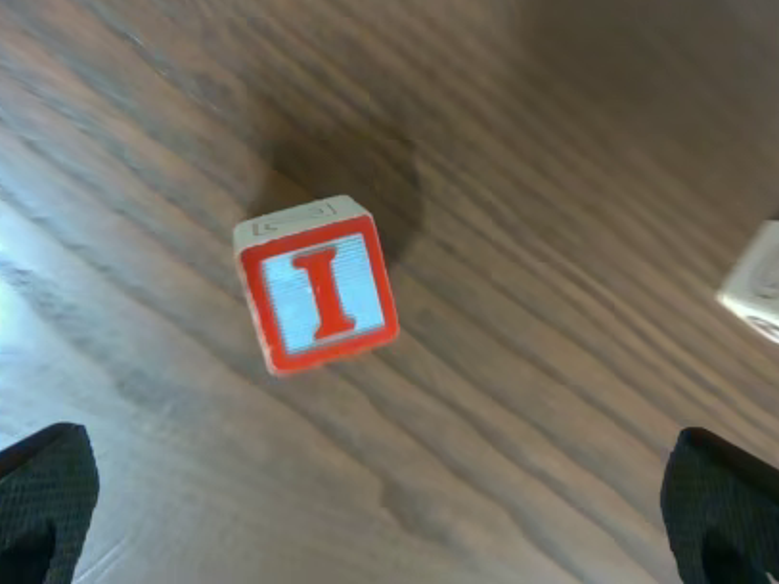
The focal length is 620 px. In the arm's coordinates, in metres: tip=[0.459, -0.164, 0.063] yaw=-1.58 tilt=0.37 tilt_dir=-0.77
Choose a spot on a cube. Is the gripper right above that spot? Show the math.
Cube: at (312, 265)
Spot straight below the gripper: (319, 358)
Offset right in the image ≈ -0.001 m
Offset up in the image ≈ 0.021 m
Image right, in the arm's axes = (cos(yaw), sin(yaw)) = (cos(-1.58), sin(-1.58)) = (-0.009, -1.000)
Image up, in the arm's axes = (-sin(yaw), cos(yaw)) = (1.000, -0.009)
Move = offset right × image right + offset up × image up = -0.001 × (-0.009, -1.000) + 0.021 × (1.000, -0.009) = (0.021, 0.001) m
New position = tip + move = (0.459, -0.164) + (0.021, 0.001) = (0.480, -0.163) m
Length of the move = √(0.021² + 0.001²) = 0.021 m
Lined up (within 0.02 m)? 0.021 ≥ 0.02, so no
